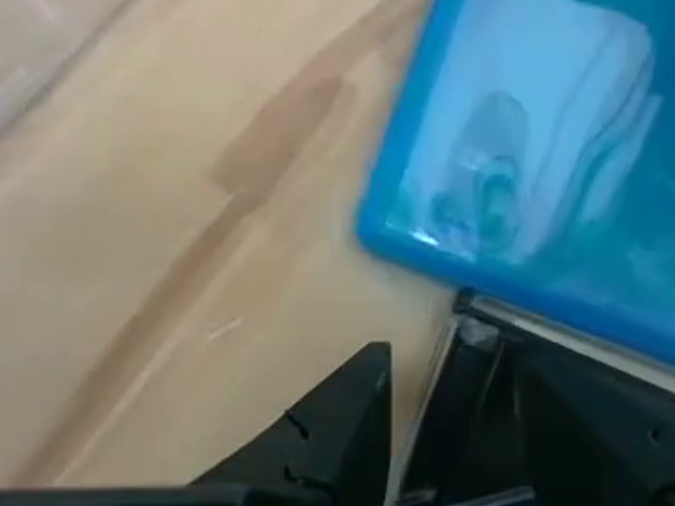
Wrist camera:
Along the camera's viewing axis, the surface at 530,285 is 0.109 metres out.
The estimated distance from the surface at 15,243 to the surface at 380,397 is 0.069 metres.
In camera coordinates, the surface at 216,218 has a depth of 0.110 metres.
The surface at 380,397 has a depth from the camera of 0.084 metres.
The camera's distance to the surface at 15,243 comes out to 0.106 metres.
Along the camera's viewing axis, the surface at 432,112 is 0.112 metres out.
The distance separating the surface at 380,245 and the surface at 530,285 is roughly 0.030 metres.
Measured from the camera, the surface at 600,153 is 0.114 metres away.
